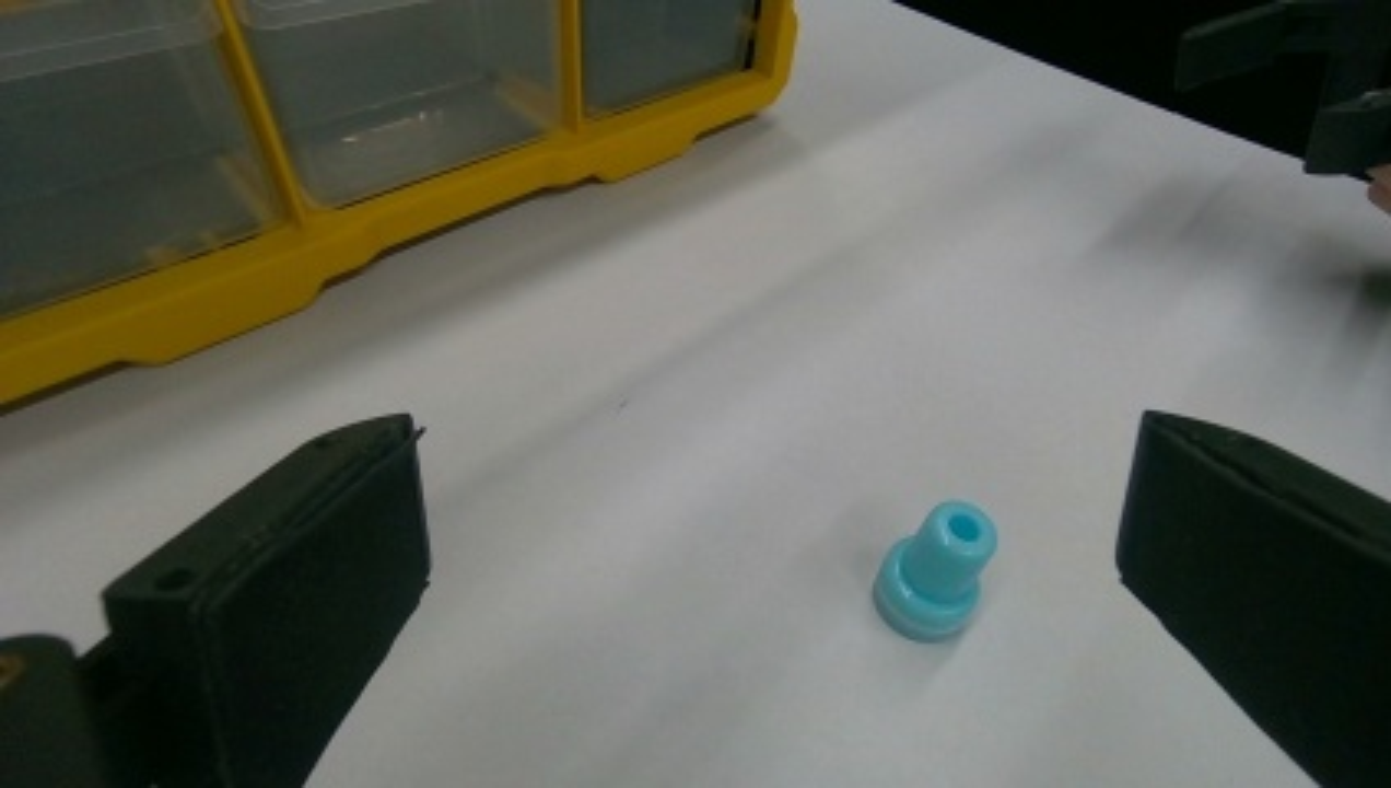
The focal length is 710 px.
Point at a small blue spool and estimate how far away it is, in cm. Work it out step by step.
Location: (933, 563)
Endpoints: (893, 548), (975, 589)
Apparent span = sqrt((975 - 893)**2 + (589 - 548)**2) = 92 px
Physical span ~ 2.2 cm
Depth = focal length * physical span / apparent span = 710 * 2.2 / 92 = 17.0 cm
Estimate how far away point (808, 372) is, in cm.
25.5
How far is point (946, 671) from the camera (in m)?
0.183
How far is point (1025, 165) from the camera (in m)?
0.383
